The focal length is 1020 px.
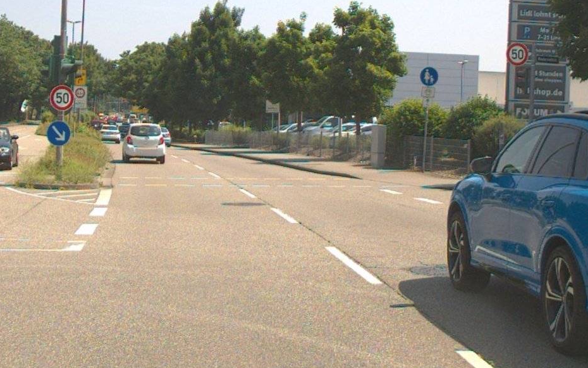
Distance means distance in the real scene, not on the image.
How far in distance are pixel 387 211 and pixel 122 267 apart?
799cm

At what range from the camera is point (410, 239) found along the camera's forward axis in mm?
13768

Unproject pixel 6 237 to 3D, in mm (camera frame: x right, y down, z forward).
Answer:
(-3789, 671, 13233)

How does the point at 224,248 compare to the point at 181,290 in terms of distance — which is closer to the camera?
the point at 181,290

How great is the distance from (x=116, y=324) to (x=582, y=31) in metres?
21.0

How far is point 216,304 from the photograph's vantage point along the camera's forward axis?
28.1 ft

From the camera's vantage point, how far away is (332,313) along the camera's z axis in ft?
27.1

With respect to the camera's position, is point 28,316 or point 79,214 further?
point 79,214

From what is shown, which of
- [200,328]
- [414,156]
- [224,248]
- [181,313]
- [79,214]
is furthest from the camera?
[414,156]

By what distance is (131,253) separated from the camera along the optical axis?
11.9 meters

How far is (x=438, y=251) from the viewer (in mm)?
12411

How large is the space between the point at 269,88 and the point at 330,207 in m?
38.7

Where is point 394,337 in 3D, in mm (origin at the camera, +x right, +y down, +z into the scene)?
(714, 1048, 7542)

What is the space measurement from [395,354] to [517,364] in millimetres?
795

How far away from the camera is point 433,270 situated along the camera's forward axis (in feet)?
36.2

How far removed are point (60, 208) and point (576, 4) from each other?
15077 millimetres

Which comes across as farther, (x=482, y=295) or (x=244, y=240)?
(x=244, y=240)

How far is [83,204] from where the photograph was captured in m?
18.8

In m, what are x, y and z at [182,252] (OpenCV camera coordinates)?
(-1.32, 0.77, 12.04)

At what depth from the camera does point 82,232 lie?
1404 cm

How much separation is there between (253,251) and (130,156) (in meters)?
27.7

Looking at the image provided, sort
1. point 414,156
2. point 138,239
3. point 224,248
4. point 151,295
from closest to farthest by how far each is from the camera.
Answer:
point 151,295, point 224,248, point 138,239, point 414,156

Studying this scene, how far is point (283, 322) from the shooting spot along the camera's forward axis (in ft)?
25.9
